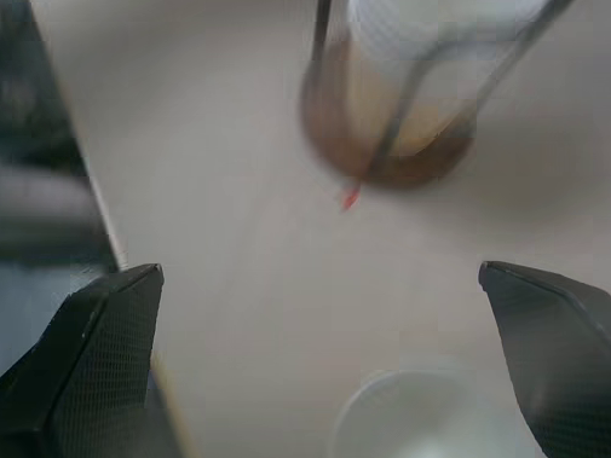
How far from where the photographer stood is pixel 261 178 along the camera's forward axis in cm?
28.9

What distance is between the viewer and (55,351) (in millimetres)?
63

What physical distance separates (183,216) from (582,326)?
0.237m

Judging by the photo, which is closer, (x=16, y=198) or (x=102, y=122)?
(x=102, y=122)

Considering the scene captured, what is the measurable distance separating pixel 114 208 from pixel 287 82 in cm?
13.3

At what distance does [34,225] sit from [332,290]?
335mm

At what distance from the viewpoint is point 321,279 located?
275 millimetres

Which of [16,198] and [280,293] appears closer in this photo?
[280,293]

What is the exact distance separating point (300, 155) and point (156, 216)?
0.094 meters

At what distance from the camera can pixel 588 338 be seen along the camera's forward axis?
72mm

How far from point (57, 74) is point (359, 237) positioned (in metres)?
0.222

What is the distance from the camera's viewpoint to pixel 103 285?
81 mm

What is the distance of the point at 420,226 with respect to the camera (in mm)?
285

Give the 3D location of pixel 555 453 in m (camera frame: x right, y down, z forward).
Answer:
(0.041, 0.037, 0.079)

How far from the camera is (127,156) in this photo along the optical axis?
0.288 meters

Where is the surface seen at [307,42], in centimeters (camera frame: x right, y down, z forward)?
(0.1, -12.1, 31.1)

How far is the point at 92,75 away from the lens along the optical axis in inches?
11.86

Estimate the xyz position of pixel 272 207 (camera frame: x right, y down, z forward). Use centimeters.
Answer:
(-2.0, -1.3, 28.4)

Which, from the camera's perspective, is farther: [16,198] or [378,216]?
[16,198]

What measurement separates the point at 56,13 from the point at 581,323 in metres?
0.357

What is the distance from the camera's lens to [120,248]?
274 millimetres
